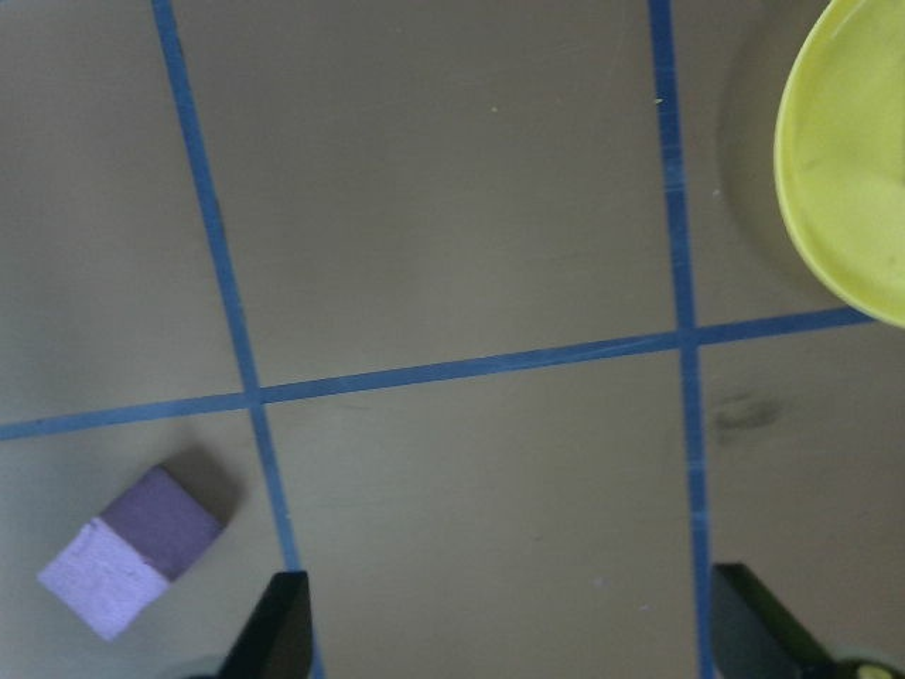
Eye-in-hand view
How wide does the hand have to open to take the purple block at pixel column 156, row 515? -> 55 mm
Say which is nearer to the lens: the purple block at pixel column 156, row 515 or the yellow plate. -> the yellow plate
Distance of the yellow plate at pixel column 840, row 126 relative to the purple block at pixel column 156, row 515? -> 411 mm
